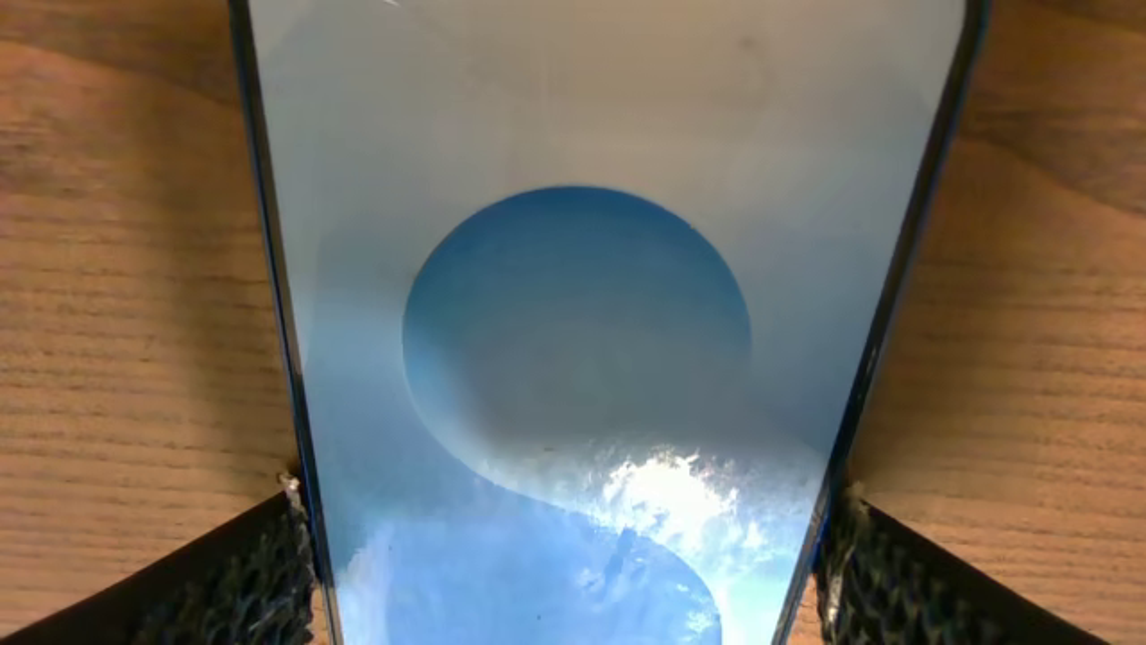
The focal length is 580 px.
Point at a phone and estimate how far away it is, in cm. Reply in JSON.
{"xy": [595, 189], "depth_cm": 6.7}
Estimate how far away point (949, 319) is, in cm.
7.9
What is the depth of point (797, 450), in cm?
8.2
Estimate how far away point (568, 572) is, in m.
0.090
